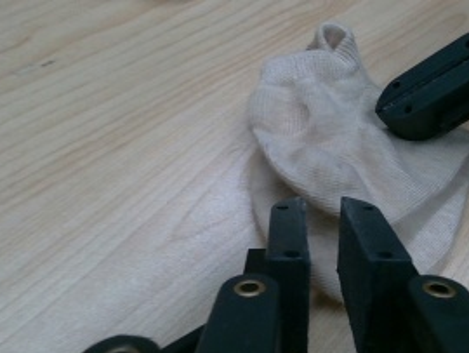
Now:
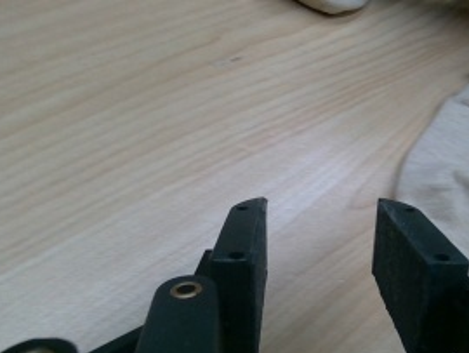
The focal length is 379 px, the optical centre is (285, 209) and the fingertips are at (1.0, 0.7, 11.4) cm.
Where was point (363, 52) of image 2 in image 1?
[213, 33]
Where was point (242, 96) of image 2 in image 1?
[50, 110]
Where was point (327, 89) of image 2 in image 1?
[162, 87]
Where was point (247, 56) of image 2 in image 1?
[64, 58]
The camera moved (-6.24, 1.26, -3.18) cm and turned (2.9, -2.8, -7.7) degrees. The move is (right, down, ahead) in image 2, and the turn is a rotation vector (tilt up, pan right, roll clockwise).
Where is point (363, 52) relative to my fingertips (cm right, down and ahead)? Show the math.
Match in image 1: (213, 33)
Lens distortion: small
With the camera's turn undone = (213, 33) rotated by (-2.9, 2.8, 7.7) degrees = (256, 50)
Parallax in x = 256 − 363 = -107 px
Pixels from centre = 256 − 285 = -29 px
Depth = (focal length × move right − pixels from centre × move ahead) / parallax = (379 × (-6.24) − (-29) × (-3.18)) / (-107) = (-2364.96 − 92.22) / (-107) = -2457.18 / (-107) = 23.0 cm
Right of the camera = (x − centre x) × depth / focal length = (363 − 285) × 23.0 / 379 = 4.7 cm
Down from the camera = (y − centre y) × depth / focal length = (52 − 209) × 23.0 / 379 = -9.5 cm
From the fingertips = (right, down, depth) − fingertips = (4.7, -9.5, 23.0) − (1.0, 0.7, 11.4) = (3.7, -10.2, 11.6) cm
If I closed now, would that point be between the fingertips? no
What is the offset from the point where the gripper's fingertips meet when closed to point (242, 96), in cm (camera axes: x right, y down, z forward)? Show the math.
Match in image 1: (50, 110)
Lens distortion: small
With the camera's turn undone = (50, 110) rotated by (-2.9, 2.8, 7.7) degrees = (91, 105)
Parallax in x = 91 − 242 = -151 px
Pixels from centre = 91 − 285 = -194 px
Depth = (focal length × move right − pixels from centre × move ahead) / parallax = (379 × (-6.24) − (-194) × (-3.18)) / (-151) = (-2364.96 − 616.92) / (-151) = -2981.88 / (-151) = 19.7 cm
Right of the camera = (x − centre x) × depth / focal length = (242 − 285) × 19.7 / 379 = -2.2 cm
Down from the camera = (y − centre y) × depth / focal length = (96 − 209) × 19.7 / 379 = -5.9 cm
From the fingertips = (right, down, depth) − fingertips = (-2.2, -5.9, 19.7) − (1.0, 0.7, 11.4) = (-3.2, -6.6, 8.3) cm
If I closed now, would that point be between the fingertips? no
